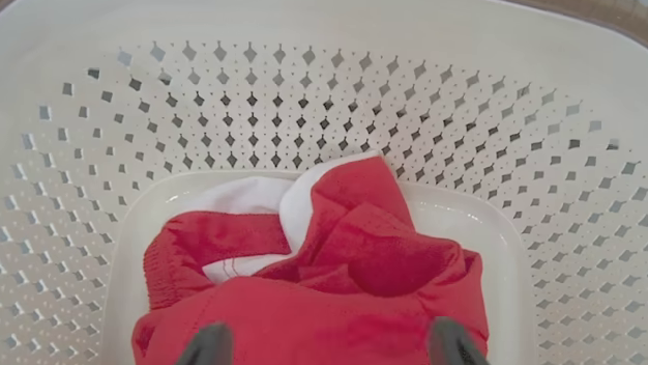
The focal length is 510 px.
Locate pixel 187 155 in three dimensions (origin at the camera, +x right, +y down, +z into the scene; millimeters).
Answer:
(-77, -14, 301)

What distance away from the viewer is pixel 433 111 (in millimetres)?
273

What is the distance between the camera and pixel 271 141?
1.006 ft

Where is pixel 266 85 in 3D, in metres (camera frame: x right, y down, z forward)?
(-0.029, -0.049, 0.279)

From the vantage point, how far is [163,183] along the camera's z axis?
301 mm

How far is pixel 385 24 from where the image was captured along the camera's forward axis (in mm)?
243

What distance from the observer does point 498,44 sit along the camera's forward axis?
0.764 feet

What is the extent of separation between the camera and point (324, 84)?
278mm

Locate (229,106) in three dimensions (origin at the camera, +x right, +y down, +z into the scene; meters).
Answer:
(-0.050, -0.039, 0.286)

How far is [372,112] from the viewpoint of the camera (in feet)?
0.940

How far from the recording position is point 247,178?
315 mm

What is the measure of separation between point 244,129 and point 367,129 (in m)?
0.069

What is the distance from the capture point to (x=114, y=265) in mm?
273
